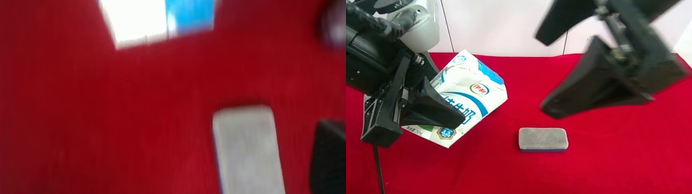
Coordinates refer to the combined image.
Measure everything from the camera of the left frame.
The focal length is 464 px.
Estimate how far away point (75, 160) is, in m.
0.423
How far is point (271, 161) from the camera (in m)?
0.420
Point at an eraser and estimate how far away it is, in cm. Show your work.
Position in the image: (249, 164)
Edges: (219, 177), (281, 168)
Size in pixels = sqrt((281 - 219)^2 + (177 - 168)^2) = 63 px
True size: about 5.5 cm
Distance from the camera = focal length * true size / size in pixels = 464 * 5.5 / 63 = 40.5 cm
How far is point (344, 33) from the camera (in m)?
0.457
